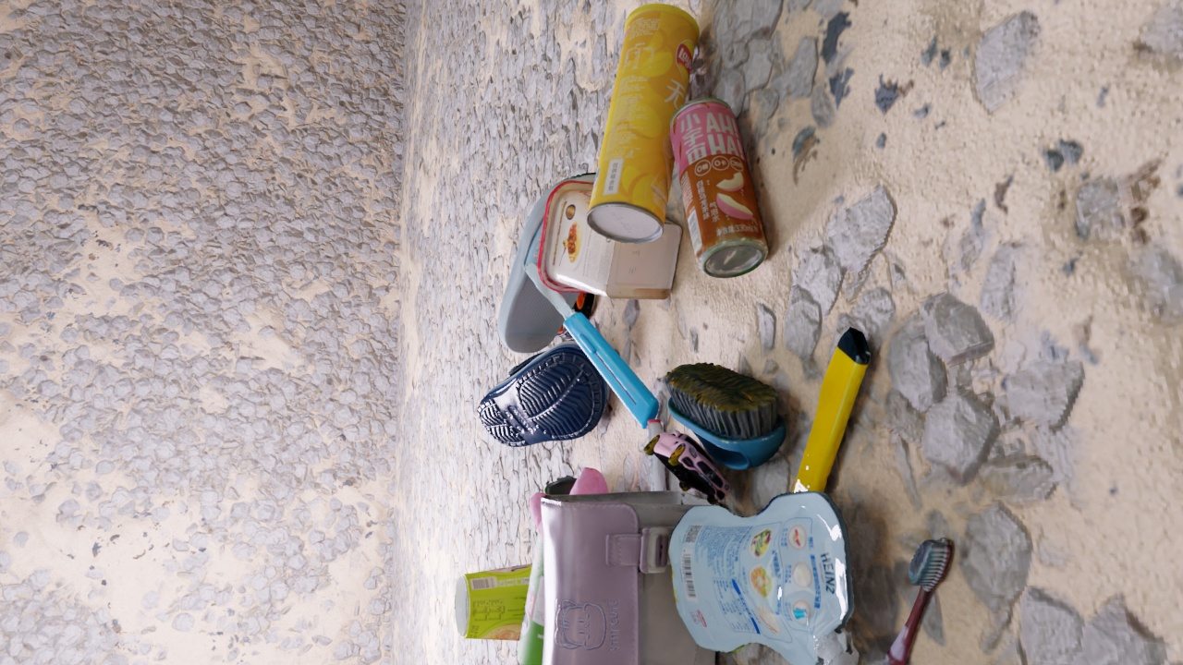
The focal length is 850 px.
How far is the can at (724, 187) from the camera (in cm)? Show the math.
Edge pixels: (694, 101), (738, 276)
Real span parallel to the image plane ≈ 14.8 cm
Span in the image = √((738 - 694)² + (276 - 101)²) = 180 px
Depth = focal length × real span / span in the image = 850 × 14.8 / 180 = 69.9 cm
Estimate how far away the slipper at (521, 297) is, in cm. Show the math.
Edge pixels: (532, 207), (543, 348)
Real span parallel to the image plane ≈ 15.9 cm
Span in the image = √((543 - 532)² + (348 - 207)²) = 141 px
Depth = focal length × real span / span in the image = 850 × 15.9 / 141 = 95.9 cm
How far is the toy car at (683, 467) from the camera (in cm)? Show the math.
Edge pixels: (653, 437), (723, 504)
Real span parallel to the image plane ≈ 8.2 cm
Span in the image = √((723 - 653)² + (504 - 437)²) = 97 px
Depth = focal length × real span / span in the image = 850 × 8.2 / 97 = 71.9 cm
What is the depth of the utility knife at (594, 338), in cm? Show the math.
Edge pixels: (527, 264), (656, 421)
Real span parallel to the image plane ≈ 21.2 cm
Span in the image = √((656 - 527)² + (421 - 264)²) = 203 px
Depth = focal length × real span / span in the image = 850 × 21.2 / 203 = 88.8 cm
